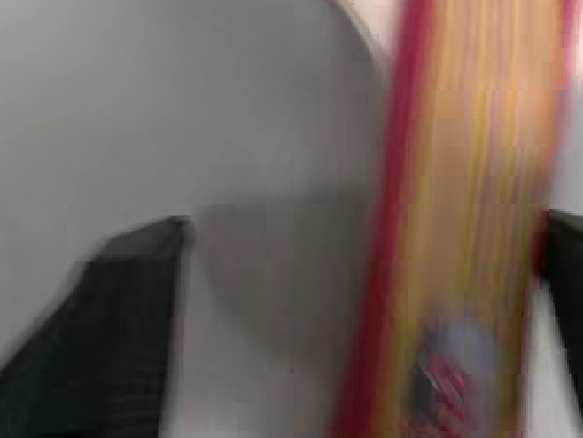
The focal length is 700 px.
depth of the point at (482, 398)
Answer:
9.6 cm
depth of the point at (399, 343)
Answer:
10.1 cm
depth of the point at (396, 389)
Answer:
9.7 cm
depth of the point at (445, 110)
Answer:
9.7 cm
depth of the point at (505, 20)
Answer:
10.0 cm
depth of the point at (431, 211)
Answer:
9.8 cm
